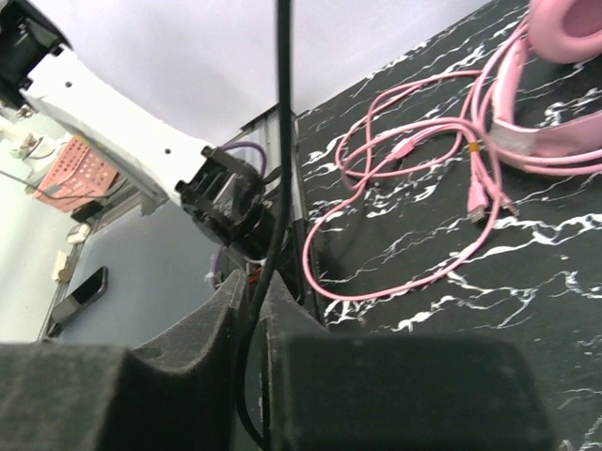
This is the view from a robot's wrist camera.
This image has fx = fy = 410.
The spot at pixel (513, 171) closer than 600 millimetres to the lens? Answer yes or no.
yes
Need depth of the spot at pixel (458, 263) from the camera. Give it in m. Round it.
0.37 metres
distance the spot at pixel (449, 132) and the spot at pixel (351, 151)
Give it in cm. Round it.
13 centimetres
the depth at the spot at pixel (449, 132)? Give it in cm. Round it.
47 centimetres
